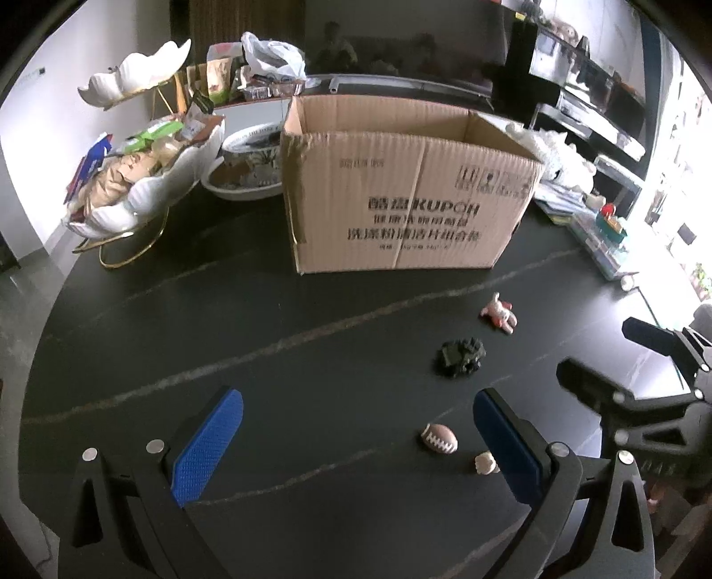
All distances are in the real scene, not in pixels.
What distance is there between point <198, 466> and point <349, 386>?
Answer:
Roughly 16.0 cm in a straight line.
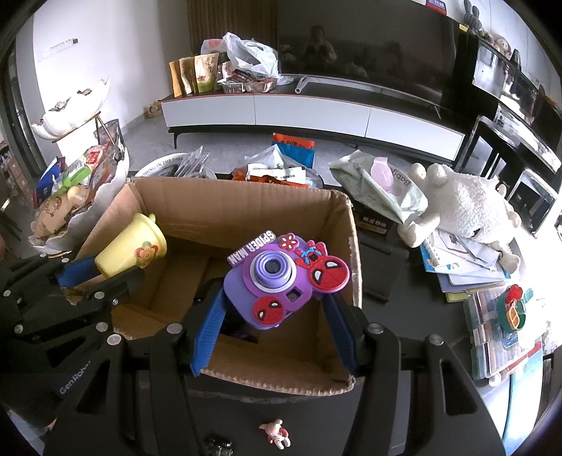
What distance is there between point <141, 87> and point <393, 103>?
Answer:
Roughly 271.8 cm in a straight line.
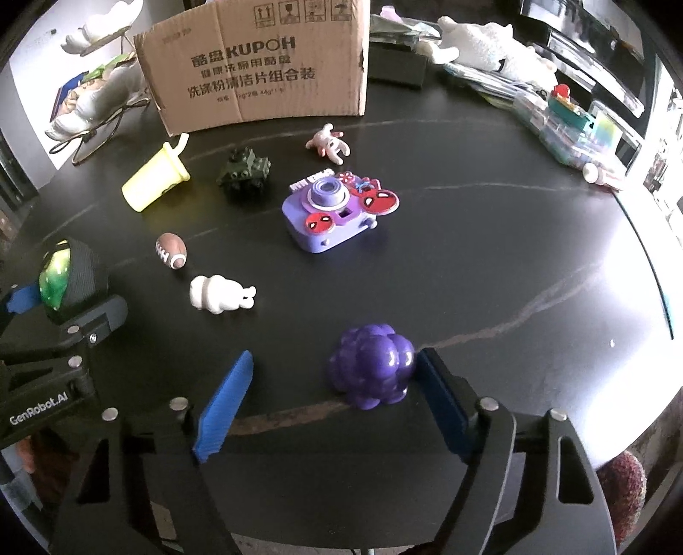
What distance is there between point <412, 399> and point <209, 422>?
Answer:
Roughly 9.0 cm in a straight line.
